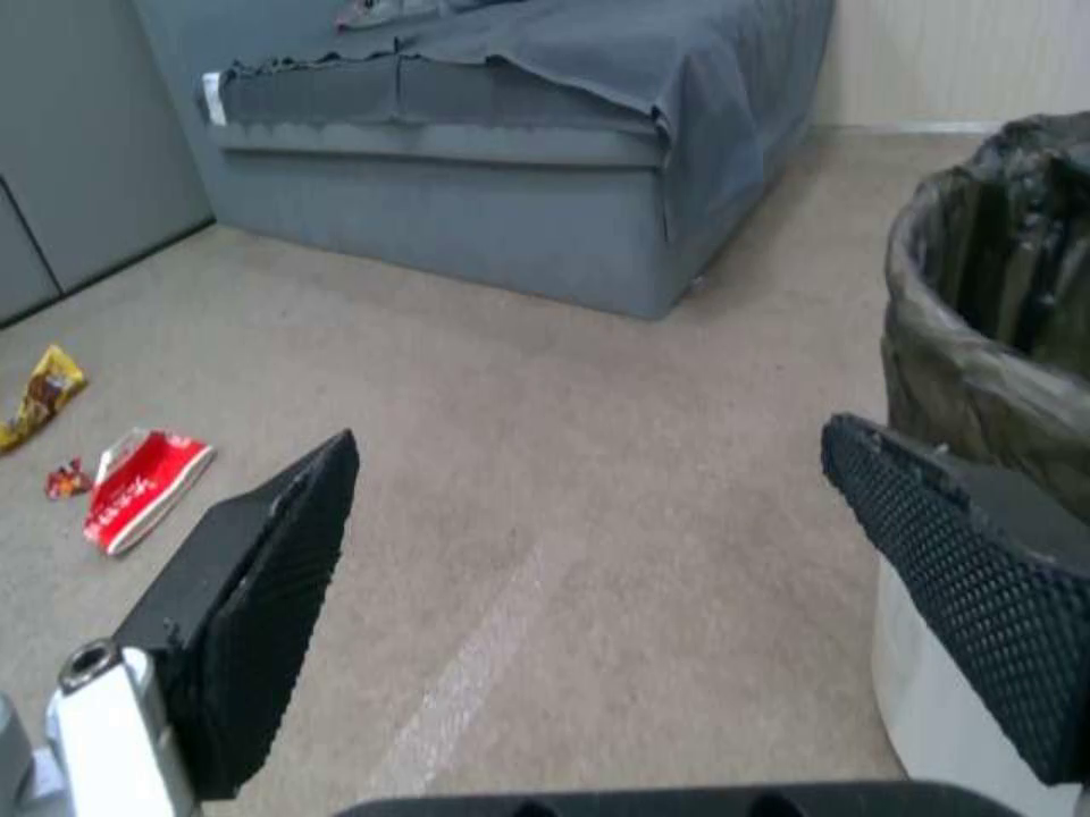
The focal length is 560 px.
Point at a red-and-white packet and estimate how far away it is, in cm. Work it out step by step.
Pixel: (141, 487)
Endpoints: (103, 452), (168, 509)
Size in the image = √((168 − 103)² + (509 − 452)²) = 86 px
Physical size ≈ 10.9 cm
Depth = focal length × physical size / size in the image = 560 × 10.9 / 86 = 71.0 cm
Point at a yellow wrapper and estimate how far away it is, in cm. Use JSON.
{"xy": [42, 393], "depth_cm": 91.7}
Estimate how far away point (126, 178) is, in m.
1.362
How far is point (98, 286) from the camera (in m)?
1.307
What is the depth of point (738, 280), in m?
0.868
